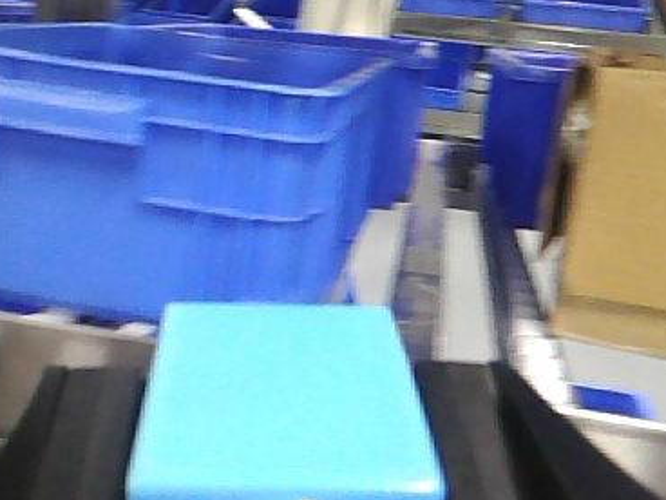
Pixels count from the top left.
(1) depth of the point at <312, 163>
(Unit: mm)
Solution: 485 mm.
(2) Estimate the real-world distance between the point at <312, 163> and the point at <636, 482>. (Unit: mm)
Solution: 403 mm.
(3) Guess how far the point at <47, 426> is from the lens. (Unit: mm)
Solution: 97 mm.
